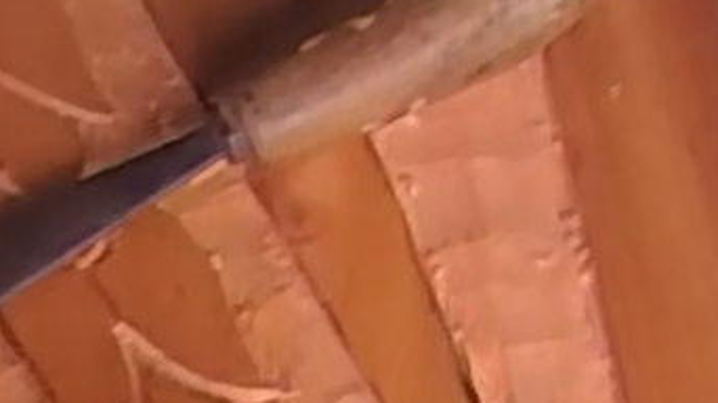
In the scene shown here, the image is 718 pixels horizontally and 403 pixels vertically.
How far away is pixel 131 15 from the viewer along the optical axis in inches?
16.30

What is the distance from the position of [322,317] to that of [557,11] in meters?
0.097

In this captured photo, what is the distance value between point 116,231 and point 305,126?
2.08 inches

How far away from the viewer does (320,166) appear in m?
0.393

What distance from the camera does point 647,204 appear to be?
397 millimetres

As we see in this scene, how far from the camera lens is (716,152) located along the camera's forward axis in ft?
1.331

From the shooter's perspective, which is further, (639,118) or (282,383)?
(639,118)

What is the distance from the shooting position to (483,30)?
0.383 m

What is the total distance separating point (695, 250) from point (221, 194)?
12.0 centimetres

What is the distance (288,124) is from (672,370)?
109 mm

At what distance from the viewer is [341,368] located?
36.4 centimetres

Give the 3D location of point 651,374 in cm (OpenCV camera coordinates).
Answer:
(6.9, 4.1, 37.4)

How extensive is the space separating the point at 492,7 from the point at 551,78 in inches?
1.66

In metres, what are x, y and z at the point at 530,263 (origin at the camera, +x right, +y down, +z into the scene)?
(0.043, 0.015, 0.390)

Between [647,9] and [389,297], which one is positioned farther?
[647,9]

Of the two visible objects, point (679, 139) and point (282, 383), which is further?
point (679, 139)

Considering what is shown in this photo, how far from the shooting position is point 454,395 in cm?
36.6

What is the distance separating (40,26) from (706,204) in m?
0.180

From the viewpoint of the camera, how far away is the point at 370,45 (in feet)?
1.236

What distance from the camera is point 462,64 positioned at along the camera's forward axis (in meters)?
0.385

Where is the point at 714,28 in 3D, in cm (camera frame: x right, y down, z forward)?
(9.8, -4.8, 43.1)
